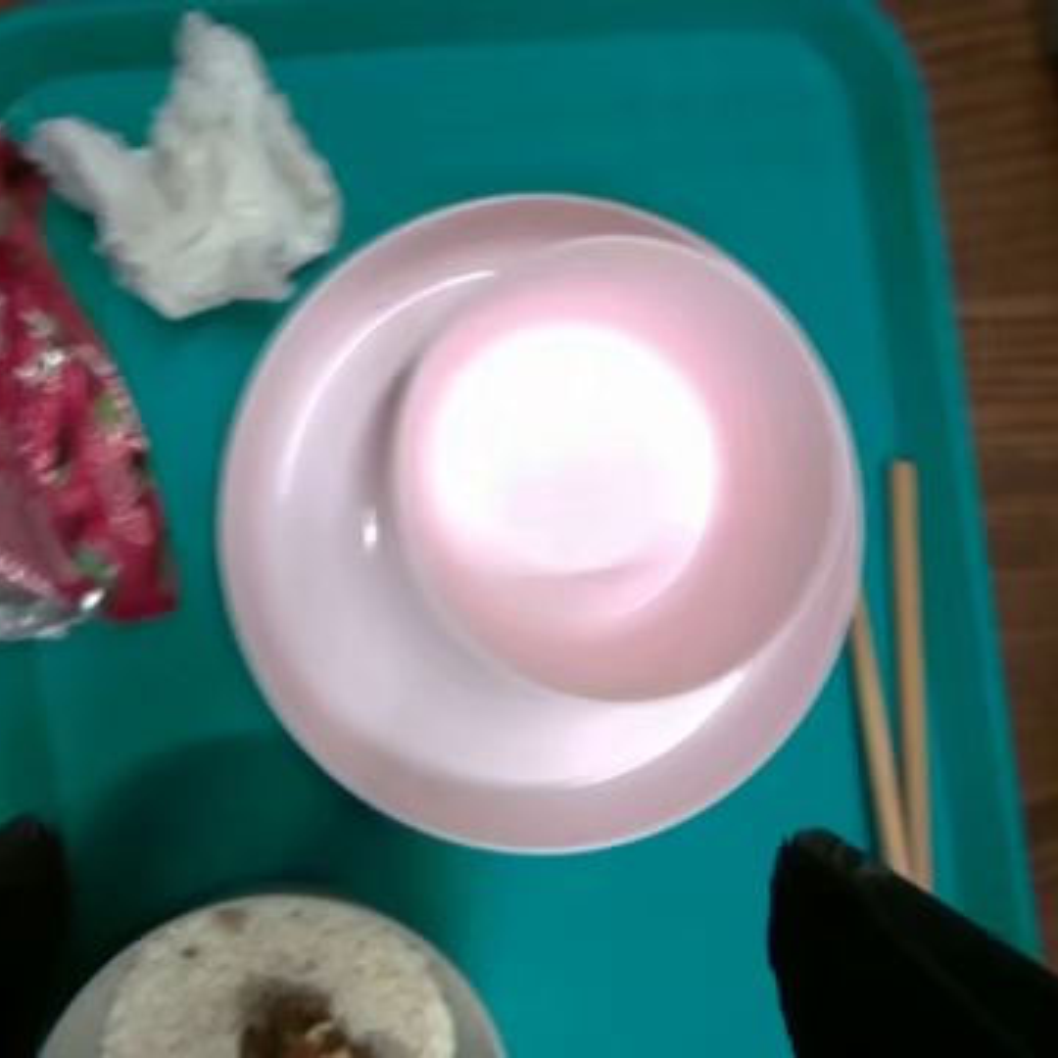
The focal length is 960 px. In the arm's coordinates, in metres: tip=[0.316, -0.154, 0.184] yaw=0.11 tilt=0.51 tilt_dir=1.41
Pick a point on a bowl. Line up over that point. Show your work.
Bowl: pixel (621, 471)
Where the gripper would land: (327, 671)
Error right in the picture ≈ 0.087 m
Error up in the picture ≈ 0.059 m
Picture right, in the arm's axes = (cos(yaw), sin(yaw)) = (cos(0.11), sin(0.11)) = (0.994, 0.110)
Picture up, in the arm's axes = (-sin(yaw), cos(yaw)) = (-0.110, 0.994)
Move = error right * picture right + error up * picture up = 0.087 * (0.994, 0.110) + 0.059 * (-0.110, 0.994) = (0.080, 0.068) m
Goal = tip + move = (0.316, -0.154) + (0.080, 0.068) = (0.396, -0.086) m
Distance to move = sqrt(0.080^2 + 0.068^2) = 0.105 m
Already lined up (within 0.02 m)? 0.105 >= 0.02, so no
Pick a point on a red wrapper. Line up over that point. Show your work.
Red wrapper: pixel (42, 427)
Where the gripper would land: (327, 671)
Error right in the picture ≈ -0.076 m
Error up in the picture ≈ 0.066 m
Picture right, in the arm's axes = (cos(yaw), sin(yaw)) = (cos(0.11), sin(0.11)) = (0.994, 0.110)
Picture up, in the arm's axes = (-sin(yaw), cos(yaw)) = (-0.110, 0.994)
Move = error right * picture right + error up * picture up = -0.076 * (0.994, 0.110) + 0.066 * (-0.110, 0.994) = (-0.083, 0.057) m
Goal = tip + move = (0.316, -0.154) + (-0.083, 0.057) = (0.233, -0.097) m
Distance to move = sqrt((-0.083)^2 + 0.057^2) = 0.101 m
Already lined up (within 0.02 m)? 0.101 >= 0.02, so no
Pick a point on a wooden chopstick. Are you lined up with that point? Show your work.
Wooden chopstick: pixel (903, 480)
Where the gripper would land: (327, 671)
Error right in the picture ≈ 0.182 m
Error up in the picture ≈ 0.058 m
Picture right, in the arm's axes = (cos(yaw), sin(yaw)) = (cos(0.11), sin(0.11)) = (0.994, 0.110)
Picture up, in the arm's axes = (-sin(yaw), cos(yaw)) = (-0.110, 0.994)
Move = error right * picture right + error up * picture up = 0.182 * (0.994, 0.110) + 0.058 * (-0.110, 0.994) = (0.175, 0.078) m
Goal = tip + move = (0.316, -0.154) + (0.175, 0.078) = (0.491, -0.076) m
Distance to move = sqrt(0.175^2 + 0.078^2) = 0.192 m
Lined up (within 0.02 m)? 0.192 >= 0.02, so no
